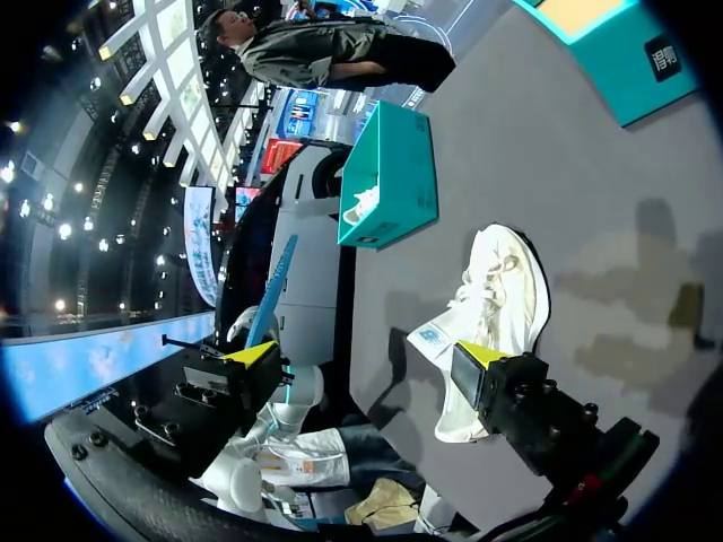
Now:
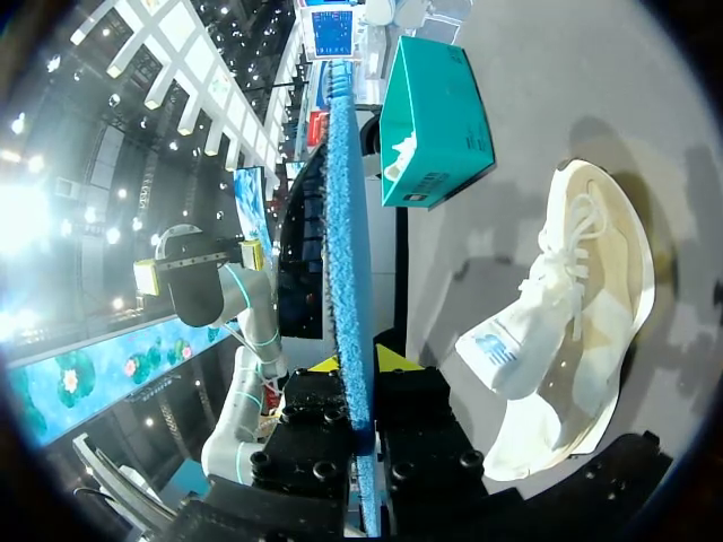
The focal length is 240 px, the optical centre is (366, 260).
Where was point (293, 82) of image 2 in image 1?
[258, 105]
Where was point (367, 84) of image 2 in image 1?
[328, 118]
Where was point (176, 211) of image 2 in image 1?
[125, 219]
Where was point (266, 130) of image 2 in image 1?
[223, 150]
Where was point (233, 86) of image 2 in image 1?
[203, 98]
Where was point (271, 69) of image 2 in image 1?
[241, 88]
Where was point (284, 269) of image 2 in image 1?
[227, 295]
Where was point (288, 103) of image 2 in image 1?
[249, 125]
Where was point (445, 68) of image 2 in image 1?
[410, 135]
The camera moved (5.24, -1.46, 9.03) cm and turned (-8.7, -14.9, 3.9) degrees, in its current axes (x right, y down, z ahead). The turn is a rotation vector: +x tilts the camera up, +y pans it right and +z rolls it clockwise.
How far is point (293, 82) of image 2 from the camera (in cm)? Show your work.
Match in image 1: (258, 105)
Lens distortion: too large to triangulate
Estimated depth ≈ 642.1 cm
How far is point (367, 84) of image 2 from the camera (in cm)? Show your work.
Match in image 1: (328, 118)
Lens distortion: too large to triangulate
Estimated depth ≈ 533.4 cm
